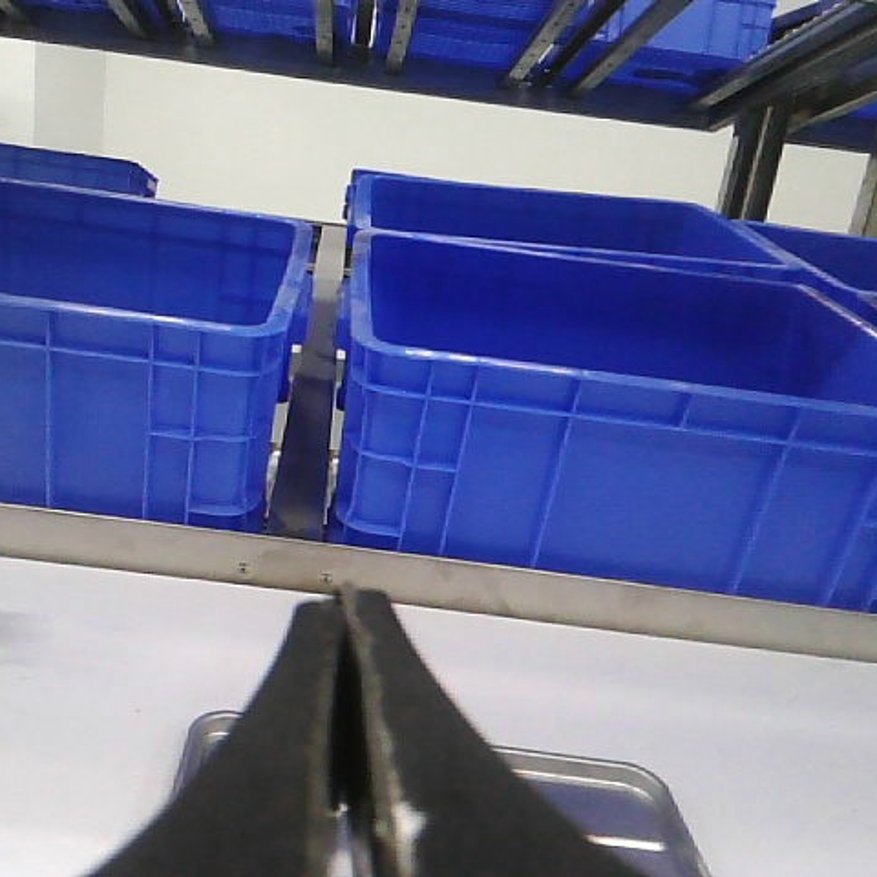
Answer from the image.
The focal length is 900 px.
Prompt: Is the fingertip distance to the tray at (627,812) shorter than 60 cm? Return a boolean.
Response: True

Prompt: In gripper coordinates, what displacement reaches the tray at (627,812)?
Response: Right: 13.7 cm, down: 25.4 cm, forward: 24.0 cm

